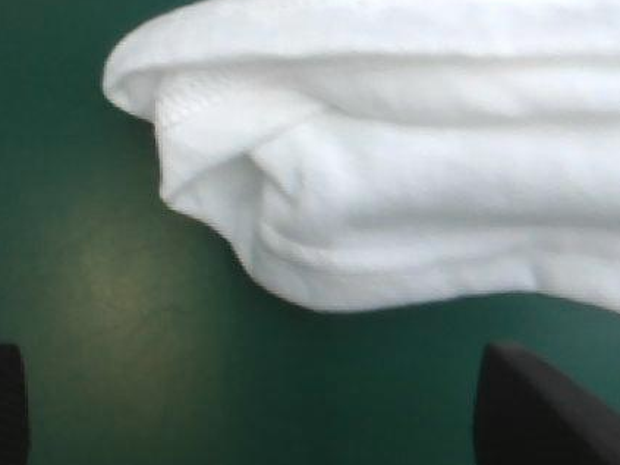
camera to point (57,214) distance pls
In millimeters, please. Roughly 182 millimetres from the viewpoint.
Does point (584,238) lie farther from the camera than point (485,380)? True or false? true
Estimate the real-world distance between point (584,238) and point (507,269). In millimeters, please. About 17 millimetres.
